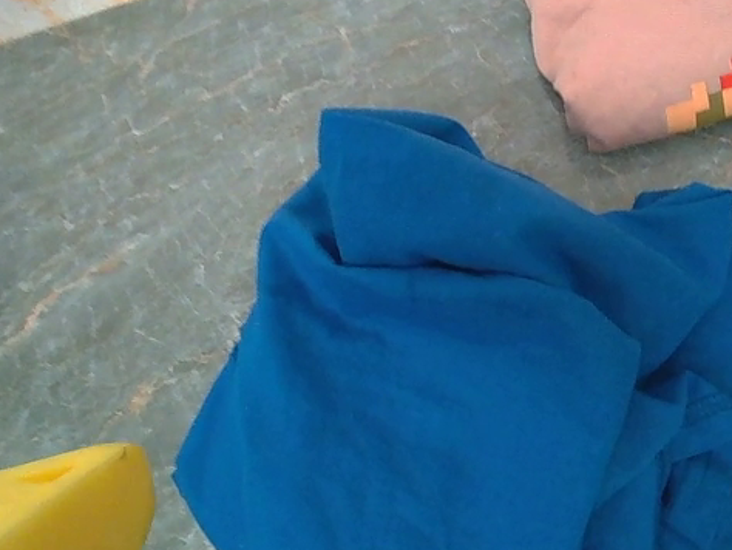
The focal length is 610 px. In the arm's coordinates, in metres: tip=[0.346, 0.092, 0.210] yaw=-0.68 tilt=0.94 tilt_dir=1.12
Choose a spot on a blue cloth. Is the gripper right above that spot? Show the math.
Blue cloth: pixel (491, 402)
Going straight down, the gripper lands at: (553, 503)
Offset right in the picture ≈ -0.018 m
Offset up in the picture ≈ 0.033 m
Picture right, in the arm's axes = (cos(yaw), sin(yaw)) = (cos(-0.68), sin(-0.68)) = (0.778, -0.629)
Picture up, in the arm's axes = (-sin(yaw), cos(yaw)) = (0.629, 0.778)
Move = offset right × picture right + offset up × picture up = -0.018 × (0.778, -0.629) + 0.033 × (0.629, 0.778) = (0.007, 0.037) m
New position = tip + move = (0.346, 0.092) + (0.007, 0.037) = (0.353, 0.129) m
Distance to move = √(0.007² + 0.037²) = 0.038 m
Lined up (within 0.02 m)? 0.038 ≥ 0.02, so no
